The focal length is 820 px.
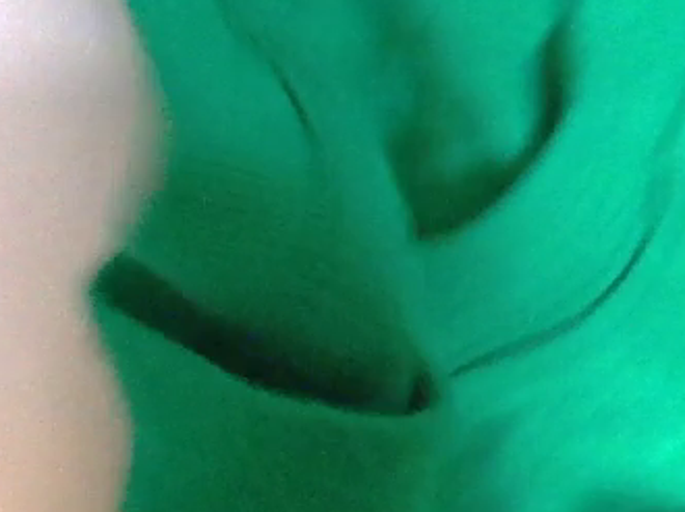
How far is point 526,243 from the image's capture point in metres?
0.097

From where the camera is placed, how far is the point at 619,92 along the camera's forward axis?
10.1 centimetres

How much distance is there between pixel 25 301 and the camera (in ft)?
0.299

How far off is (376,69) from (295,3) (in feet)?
0.038

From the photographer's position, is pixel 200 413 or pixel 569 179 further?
pixel 569 179

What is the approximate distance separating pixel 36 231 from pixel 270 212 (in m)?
0.029

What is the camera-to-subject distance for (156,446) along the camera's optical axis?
7.5 centimetres

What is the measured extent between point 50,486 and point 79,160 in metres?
0.038

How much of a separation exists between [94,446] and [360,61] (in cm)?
5.4

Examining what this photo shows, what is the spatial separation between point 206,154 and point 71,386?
0.032 metres

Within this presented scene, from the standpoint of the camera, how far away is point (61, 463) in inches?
3.65

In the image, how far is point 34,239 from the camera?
0.091 metres

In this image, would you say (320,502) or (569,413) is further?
(569,413)

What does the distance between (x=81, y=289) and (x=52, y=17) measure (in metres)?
0.031

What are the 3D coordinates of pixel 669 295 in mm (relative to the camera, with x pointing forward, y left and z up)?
(105, -40, -5)

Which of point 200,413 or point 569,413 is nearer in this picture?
point 200,413

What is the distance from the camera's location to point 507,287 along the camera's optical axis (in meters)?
0.097

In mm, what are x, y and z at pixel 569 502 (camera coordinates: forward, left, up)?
(102, -28, -30)

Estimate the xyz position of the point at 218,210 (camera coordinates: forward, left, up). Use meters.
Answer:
(0.083, 0.013, 0.005)

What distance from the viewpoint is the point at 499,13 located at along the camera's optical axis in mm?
96

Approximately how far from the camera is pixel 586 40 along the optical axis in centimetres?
10.0
